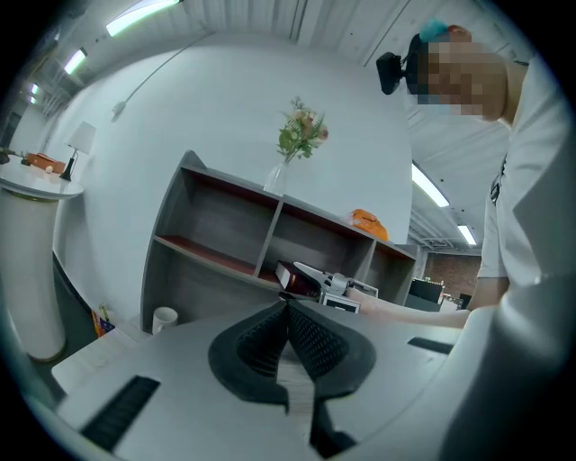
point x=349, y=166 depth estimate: 54.3 cm
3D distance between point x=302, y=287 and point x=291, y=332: 20.5 cm
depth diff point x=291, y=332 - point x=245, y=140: -37.9 cm
